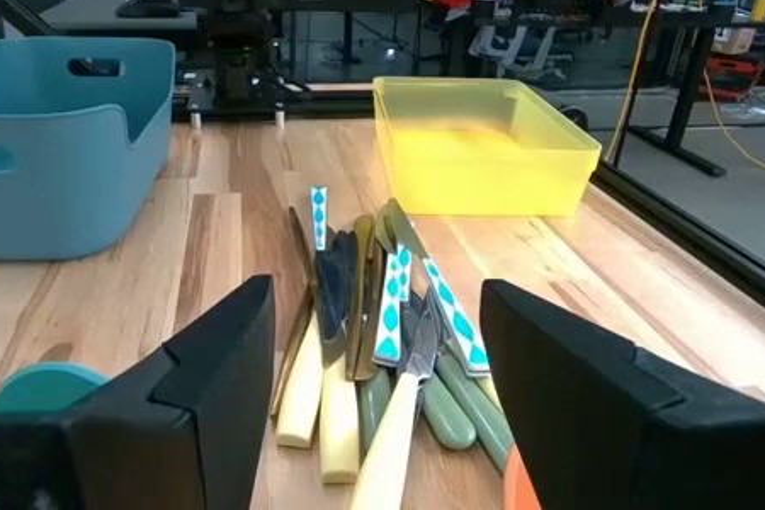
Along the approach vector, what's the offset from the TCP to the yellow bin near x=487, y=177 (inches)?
Approximately 14.5 inches.
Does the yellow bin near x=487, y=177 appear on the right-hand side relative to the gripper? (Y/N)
Y.
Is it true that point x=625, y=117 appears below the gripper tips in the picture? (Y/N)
N.
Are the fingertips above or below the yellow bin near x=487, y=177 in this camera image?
Below.
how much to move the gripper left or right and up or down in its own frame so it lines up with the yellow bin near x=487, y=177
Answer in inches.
4.7 inches to the right, 3.7 inches down.
